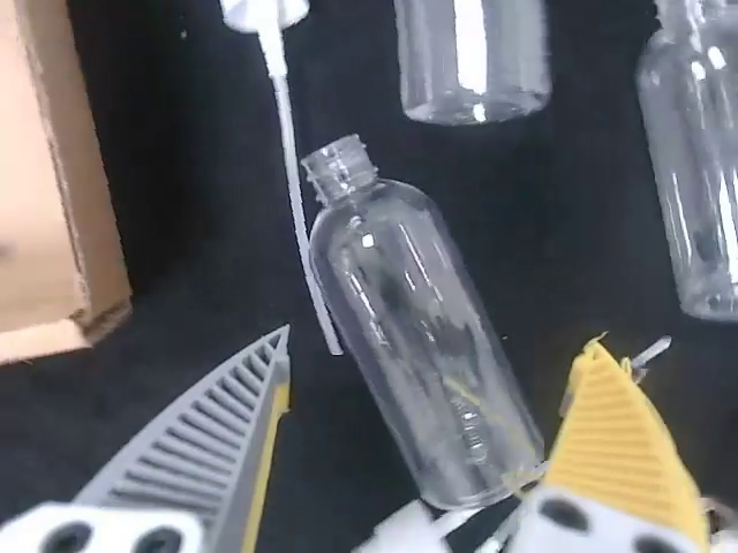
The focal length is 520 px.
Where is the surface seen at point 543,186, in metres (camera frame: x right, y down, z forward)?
(0.067, -0.030, 0.187)

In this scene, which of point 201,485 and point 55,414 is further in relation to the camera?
point 55,414

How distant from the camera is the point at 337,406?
0.18 m

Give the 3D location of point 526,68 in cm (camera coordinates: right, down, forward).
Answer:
(5.0, -5.9, 15.4)

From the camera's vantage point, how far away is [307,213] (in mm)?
173

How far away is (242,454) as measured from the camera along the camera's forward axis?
0.09 metres

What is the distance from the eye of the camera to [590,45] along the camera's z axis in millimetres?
188

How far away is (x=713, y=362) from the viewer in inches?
7.93

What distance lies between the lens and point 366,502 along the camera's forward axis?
181 millimetres

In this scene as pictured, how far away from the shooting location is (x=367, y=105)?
175 mm

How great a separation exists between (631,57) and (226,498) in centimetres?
19.6

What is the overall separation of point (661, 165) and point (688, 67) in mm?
33

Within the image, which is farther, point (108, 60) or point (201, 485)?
point (108, 60)

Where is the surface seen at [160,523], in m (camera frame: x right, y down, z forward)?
(-0.027, 0.035, 0.072)

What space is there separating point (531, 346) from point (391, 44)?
0.379ft

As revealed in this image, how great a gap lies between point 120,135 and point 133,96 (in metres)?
0.01

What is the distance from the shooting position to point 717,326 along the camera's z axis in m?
0.20

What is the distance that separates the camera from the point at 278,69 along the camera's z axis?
16.7cm

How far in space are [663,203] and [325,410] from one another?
0.14 m

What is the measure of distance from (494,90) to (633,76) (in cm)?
7.4

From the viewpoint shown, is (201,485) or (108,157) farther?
(108,157)
